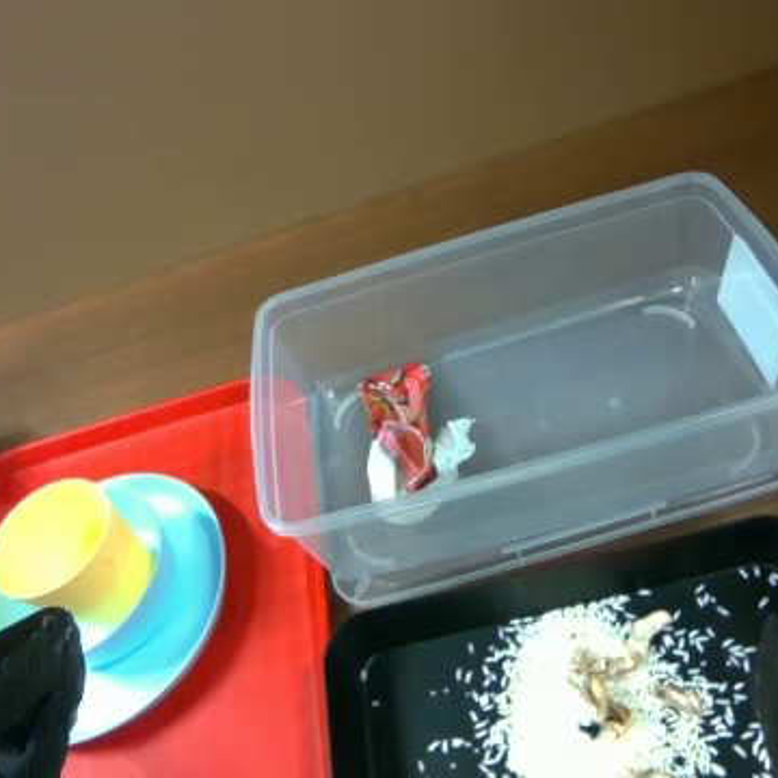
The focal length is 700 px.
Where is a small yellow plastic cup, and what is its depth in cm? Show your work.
Location: (70, 560)
Edges: (3, 524), (151, 573)
Span in pixels = √((151 - 3)² + (573 - 524)²) = 156 px
Actual span ≈ 9.2 cm
Depth = focal length · actual span / span in pixels = 700 · 9.2 / 156 = 41.3 cm
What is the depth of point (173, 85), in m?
0.574
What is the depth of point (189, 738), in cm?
40.8
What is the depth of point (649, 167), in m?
0.621
